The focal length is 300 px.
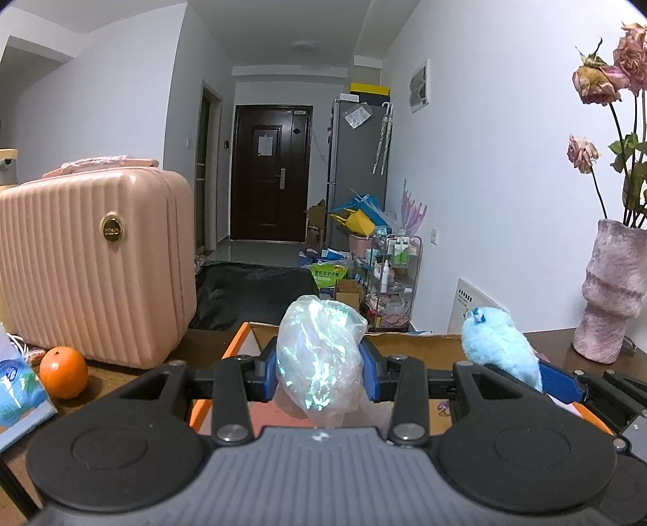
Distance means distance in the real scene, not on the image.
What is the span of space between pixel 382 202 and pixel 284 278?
202.4cm

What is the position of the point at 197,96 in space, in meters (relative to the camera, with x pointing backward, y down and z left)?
(-2.656, -1.867, 1.328)

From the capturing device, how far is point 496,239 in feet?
3.53

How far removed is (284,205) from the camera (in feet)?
15.02

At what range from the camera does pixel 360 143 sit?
2.69m

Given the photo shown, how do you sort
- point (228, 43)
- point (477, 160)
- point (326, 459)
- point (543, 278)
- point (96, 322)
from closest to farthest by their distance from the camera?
point (326, 459) → point (96, 322) → point (543, 278) → point (477, 160) → point (228, 43)

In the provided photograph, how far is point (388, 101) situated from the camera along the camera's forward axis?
2588 mm

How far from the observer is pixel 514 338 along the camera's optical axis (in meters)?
0.15

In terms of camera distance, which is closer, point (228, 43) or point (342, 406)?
point (342, 406)

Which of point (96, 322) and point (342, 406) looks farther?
point (96, 322)

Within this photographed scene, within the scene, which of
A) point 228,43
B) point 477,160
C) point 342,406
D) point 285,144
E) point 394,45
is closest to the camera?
point 342,406

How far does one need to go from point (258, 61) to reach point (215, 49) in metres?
0.90

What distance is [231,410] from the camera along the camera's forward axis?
69mm

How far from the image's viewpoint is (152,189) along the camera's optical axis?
0.26 metres

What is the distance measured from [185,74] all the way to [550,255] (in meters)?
3.10

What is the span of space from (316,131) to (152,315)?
452.1 cm

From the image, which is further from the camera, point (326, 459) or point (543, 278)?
point (543, 278)

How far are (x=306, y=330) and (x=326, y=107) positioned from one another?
472.1cm

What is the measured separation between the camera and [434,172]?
170.1cm

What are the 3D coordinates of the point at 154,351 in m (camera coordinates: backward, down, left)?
(-0.296, 0.091, 0.189)

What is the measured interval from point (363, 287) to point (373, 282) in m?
0.20

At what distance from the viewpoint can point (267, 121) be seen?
417.3 cm

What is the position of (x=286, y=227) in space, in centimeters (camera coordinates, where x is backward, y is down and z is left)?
(-468.8, -67.0, 55.3)
